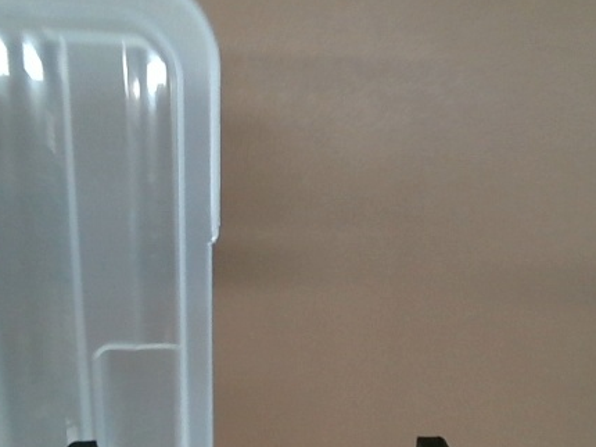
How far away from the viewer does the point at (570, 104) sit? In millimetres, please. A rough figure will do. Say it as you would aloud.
four hundred six millimetres
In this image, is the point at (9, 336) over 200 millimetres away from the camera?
yes
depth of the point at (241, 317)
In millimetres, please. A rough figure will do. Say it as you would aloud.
four hundred twenty-three millimetres
